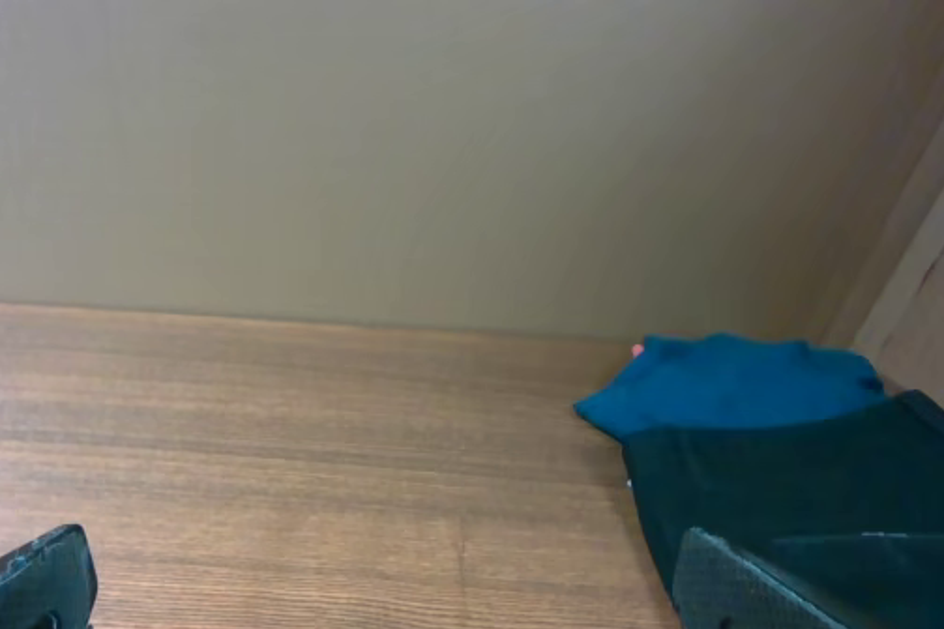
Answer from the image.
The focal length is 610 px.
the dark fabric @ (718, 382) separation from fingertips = 0.444 m.
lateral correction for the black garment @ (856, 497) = Right.
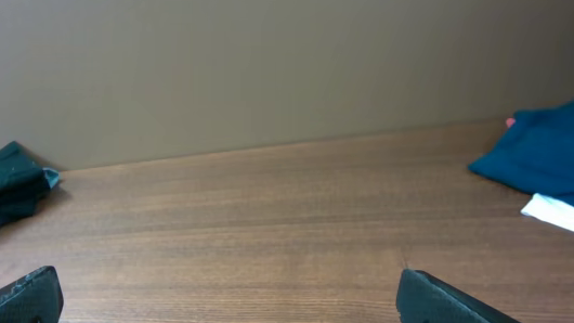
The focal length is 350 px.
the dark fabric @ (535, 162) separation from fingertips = 0.425 m.
